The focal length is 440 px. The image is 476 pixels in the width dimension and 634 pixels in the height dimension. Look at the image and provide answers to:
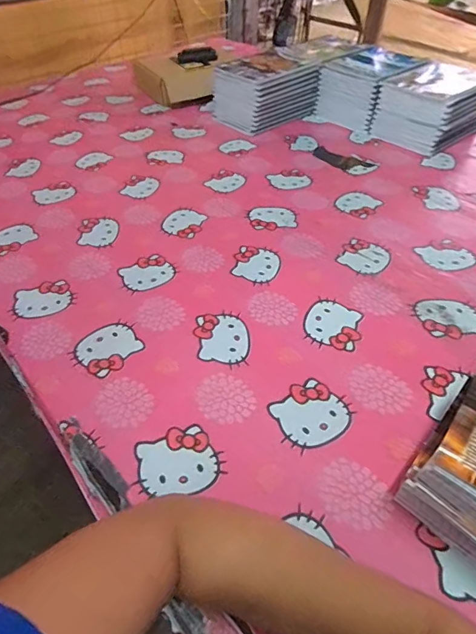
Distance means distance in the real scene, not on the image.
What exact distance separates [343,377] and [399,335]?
10.9 cm

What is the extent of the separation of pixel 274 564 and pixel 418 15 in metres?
2.19

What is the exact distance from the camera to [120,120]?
1057mm

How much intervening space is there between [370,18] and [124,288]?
56.05 inches

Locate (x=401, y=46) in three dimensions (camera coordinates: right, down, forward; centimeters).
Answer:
(63.2, -105.4, 169.4)

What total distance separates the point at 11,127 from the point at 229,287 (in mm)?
768

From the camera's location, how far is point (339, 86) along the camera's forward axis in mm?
998

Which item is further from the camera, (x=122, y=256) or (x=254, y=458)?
(x=122, y=256)

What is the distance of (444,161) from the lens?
36.10 inches

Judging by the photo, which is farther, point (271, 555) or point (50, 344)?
point (50, 344)

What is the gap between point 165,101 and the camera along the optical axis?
3.573ft

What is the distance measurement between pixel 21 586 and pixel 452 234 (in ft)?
2.41

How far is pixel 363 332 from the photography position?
576mm

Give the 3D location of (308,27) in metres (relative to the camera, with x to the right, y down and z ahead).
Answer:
(0.326, -1.340, 1.980)

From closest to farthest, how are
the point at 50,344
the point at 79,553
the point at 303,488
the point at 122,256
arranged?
the point at 79,553
the point at 303,488
the point at 50,344
the point at 122,256

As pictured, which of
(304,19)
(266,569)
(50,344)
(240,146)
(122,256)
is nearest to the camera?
(266,569)

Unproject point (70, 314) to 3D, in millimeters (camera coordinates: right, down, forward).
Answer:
(-227, -4, 580)

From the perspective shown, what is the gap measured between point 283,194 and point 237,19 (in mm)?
1291

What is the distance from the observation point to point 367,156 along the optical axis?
0.93m

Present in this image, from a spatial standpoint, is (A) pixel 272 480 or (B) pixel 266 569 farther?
(A) pixel 272 480

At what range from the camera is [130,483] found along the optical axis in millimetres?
426

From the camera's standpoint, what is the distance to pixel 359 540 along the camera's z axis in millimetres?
403

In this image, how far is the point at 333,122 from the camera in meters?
1.04
